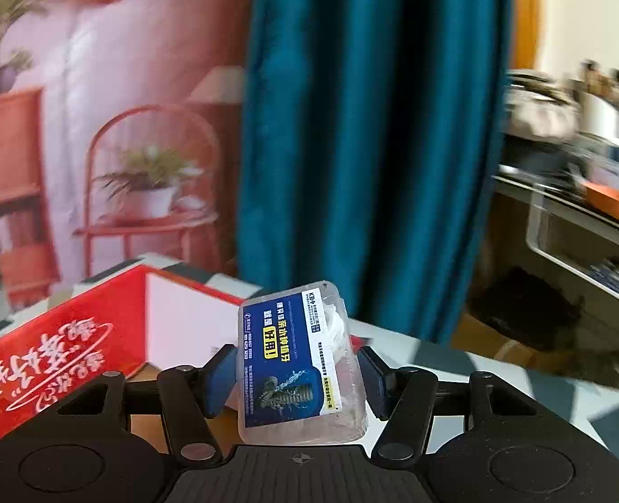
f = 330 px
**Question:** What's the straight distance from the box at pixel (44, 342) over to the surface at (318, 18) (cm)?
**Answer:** 48.8 centimeters.

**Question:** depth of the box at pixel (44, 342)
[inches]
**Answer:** 8.2 inches.

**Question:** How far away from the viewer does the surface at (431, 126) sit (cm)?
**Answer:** 42.4 centimeters.

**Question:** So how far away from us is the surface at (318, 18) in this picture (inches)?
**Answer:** 14.9 inches.

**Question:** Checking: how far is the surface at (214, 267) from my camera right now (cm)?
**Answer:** 112.4 centimeters.

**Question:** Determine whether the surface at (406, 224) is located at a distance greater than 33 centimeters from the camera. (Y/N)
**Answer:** Y.

